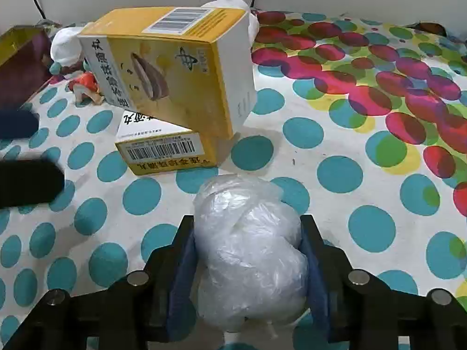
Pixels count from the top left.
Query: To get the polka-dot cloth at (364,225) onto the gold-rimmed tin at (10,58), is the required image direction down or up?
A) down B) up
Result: B) up
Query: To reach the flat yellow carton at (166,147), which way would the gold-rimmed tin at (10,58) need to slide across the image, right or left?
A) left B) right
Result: B) right
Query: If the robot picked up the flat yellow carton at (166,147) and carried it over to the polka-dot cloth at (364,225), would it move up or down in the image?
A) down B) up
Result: A) down
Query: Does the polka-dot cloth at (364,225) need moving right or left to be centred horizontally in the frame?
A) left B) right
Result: A) left
